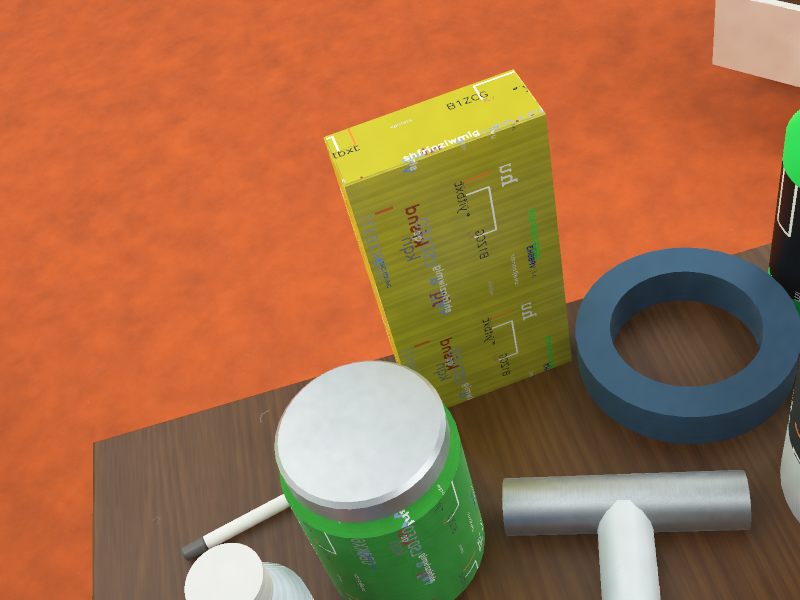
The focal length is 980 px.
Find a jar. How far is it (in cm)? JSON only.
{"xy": [381, 483], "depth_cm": 38.2}
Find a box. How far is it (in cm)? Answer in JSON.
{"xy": [460, 235], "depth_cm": 44.0}
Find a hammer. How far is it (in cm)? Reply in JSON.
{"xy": [627, 516], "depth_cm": 44.0}
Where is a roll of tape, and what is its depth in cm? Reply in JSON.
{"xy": [692, 405], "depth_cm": 47.2}
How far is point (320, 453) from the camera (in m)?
0.396
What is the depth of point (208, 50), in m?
2.064
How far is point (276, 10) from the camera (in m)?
2.116
